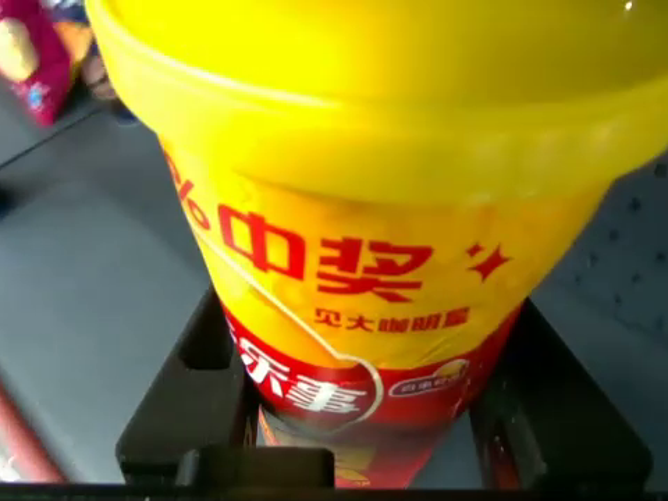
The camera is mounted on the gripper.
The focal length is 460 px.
point (57, 157) vs point (14, 326) nearer camera: point (14, 326)
point (116, 419) → point (650, 196) length: 12.8 in
measured depth of point (568, 280): 12.1 in
camera-to-point (116, 419) distance: 10.7 in
viewer distance to point (650, 196): 9.6 in
measured depth of point (624, 202): 10.0 in
distance from point (120, 117) to point (57, 157): 2.7 in
